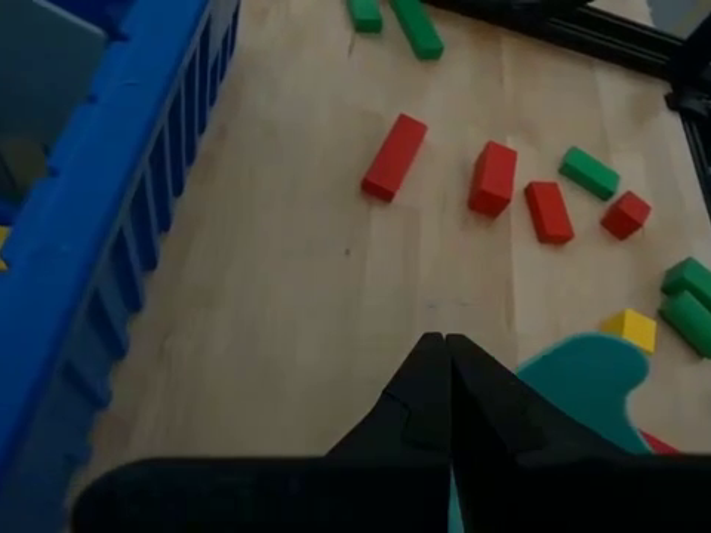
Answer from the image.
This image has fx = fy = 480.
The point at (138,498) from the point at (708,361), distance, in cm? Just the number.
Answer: 50.7
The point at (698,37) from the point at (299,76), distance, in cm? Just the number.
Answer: 50.0
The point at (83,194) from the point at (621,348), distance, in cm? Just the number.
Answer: 26.5
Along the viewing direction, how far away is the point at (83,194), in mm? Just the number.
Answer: 148
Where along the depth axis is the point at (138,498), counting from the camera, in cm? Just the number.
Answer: 3.7
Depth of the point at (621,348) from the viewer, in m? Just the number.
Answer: 0.258
